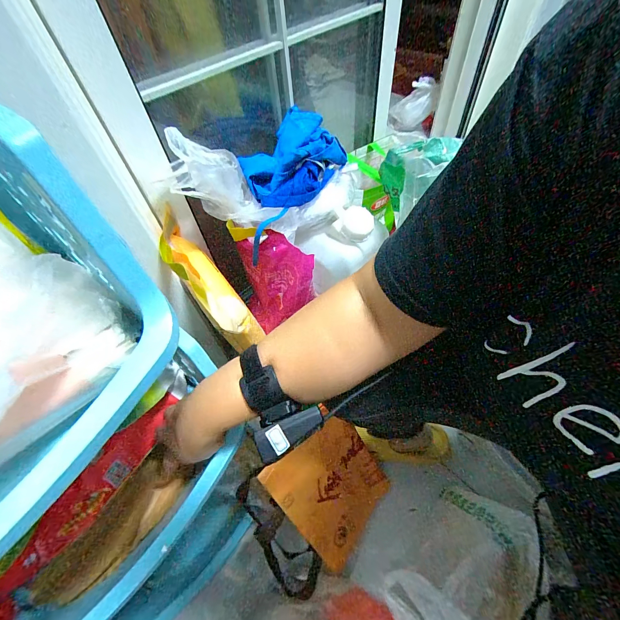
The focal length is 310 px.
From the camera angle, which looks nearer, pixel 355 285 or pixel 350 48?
pixel 355 285

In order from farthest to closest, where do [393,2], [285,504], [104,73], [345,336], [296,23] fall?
[393,2] → [296,23] → [285,504] → [104,73] → [345,336]

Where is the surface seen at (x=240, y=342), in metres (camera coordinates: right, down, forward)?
(-0.121, 0.056, 0.528)

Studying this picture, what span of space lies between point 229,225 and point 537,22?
1373mm

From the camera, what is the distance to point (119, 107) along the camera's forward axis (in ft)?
1.404

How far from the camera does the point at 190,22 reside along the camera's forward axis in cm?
59.6

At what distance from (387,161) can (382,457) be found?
597mm

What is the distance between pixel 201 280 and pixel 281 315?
0.226 metres

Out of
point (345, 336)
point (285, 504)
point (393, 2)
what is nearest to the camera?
point (345, 336)

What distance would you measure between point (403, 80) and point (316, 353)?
1.420 m

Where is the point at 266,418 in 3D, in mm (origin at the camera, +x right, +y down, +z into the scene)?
(-42, 106, 299)

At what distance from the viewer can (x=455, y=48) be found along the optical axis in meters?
1.207

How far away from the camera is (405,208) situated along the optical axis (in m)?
0.556

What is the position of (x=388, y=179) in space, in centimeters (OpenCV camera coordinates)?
(15.6, -26.1, 60.9)

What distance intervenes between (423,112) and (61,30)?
1392 millimetres

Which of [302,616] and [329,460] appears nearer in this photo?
[302,616]

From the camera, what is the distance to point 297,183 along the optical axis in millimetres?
583

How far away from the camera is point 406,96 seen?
52.52 inches

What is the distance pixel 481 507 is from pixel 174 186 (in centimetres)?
74.6

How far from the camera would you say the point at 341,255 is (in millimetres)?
615

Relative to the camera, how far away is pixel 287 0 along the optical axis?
1.545 feet

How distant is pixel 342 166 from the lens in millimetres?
652

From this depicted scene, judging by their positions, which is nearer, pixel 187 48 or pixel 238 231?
pixel 238 231
